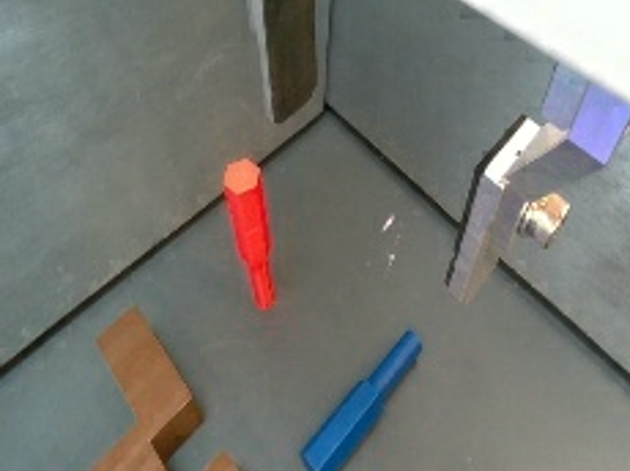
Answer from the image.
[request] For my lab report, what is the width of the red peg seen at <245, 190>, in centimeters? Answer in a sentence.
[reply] Side to side, the width of the red peg seen at <245, 190> is about 2.2 centimeters.
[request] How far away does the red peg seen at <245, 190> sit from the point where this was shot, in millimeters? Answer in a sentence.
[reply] Along the camera's viewing axis, the red peg seen at <245, 190> is 252 millimeters out.
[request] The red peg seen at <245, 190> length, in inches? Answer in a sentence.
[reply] In the real world, the longest dimension of the red peg seen at <245, 190> is about 3.9 inches.
